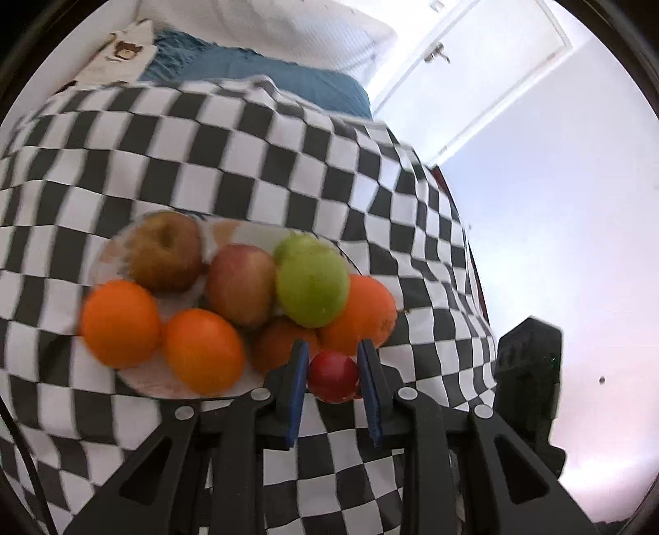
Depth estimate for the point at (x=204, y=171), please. That's 202 millimeters.
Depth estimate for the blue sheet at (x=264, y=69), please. That's 861 millimeters.
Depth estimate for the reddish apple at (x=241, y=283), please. That's 167 millimeters.
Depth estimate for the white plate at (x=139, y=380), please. That's 134 millimeters.
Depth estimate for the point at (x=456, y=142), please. That's 1794 millimeters.
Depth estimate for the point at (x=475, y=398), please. That's 276 millimeters.
